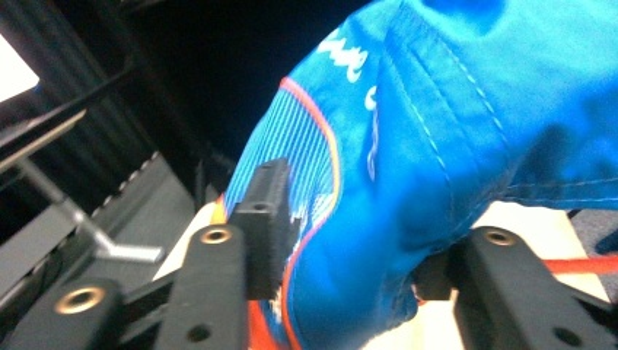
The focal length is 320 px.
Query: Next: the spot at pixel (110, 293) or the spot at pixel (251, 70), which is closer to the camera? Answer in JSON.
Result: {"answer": "spot at pixel (110, 293)"}
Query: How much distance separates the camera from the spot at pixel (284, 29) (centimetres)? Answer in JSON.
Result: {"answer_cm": 119.4}
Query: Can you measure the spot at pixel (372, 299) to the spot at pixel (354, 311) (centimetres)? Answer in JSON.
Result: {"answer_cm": 0.6}
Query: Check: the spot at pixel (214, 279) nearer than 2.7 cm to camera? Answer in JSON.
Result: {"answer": false}
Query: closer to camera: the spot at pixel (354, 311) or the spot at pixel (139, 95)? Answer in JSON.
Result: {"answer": "spot at pixel (354, 311)"}
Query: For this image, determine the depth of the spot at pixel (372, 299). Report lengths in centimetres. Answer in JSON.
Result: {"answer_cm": 7.9}
